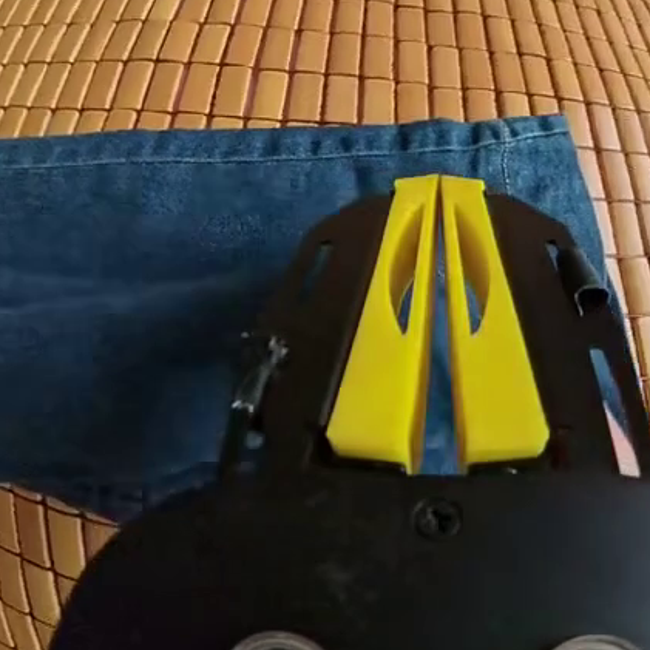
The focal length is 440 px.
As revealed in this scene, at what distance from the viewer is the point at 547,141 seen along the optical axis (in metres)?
0.266

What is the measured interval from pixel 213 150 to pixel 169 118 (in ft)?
0.169

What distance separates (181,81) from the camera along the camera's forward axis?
0.294 meters

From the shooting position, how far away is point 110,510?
0.805 ft

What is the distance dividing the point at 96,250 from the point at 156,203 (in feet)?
0.167

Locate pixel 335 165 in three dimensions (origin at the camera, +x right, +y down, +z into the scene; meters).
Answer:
(0.005, -0.102, 0.273)

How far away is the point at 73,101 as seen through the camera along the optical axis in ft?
0.970

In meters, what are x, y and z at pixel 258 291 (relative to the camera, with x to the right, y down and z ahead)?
(-0.039, -0.019, 0.263)

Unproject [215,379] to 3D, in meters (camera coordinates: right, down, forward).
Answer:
(-0.063, 0.032, 0.256)

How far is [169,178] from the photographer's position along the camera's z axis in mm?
276

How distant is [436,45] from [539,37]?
101 mm

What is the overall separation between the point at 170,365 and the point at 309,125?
180 millimetres

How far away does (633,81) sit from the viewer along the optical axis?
0.279 metres

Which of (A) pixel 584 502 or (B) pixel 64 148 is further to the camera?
(B) pixel 64 148

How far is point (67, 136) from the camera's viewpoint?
11.08 inches

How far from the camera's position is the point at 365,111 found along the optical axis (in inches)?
11.13

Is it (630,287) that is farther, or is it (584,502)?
(630,287)

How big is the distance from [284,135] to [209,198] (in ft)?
0.216

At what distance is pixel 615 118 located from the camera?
0.903ft

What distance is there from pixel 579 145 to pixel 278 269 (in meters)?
0.241

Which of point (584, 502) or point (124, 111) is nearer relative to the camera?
point (584, 502)
